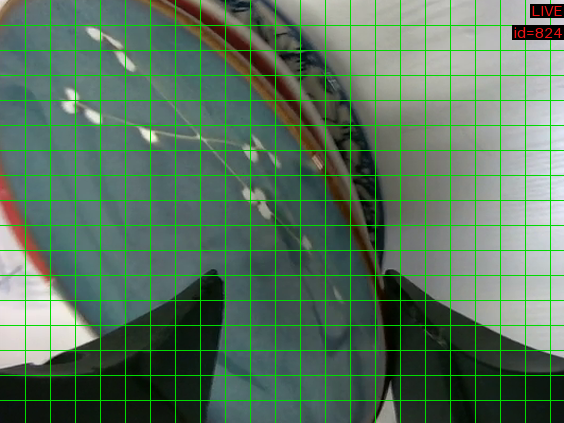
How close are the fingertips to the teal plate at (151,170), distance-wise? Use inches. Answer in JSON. {"answer_in": 2.9}
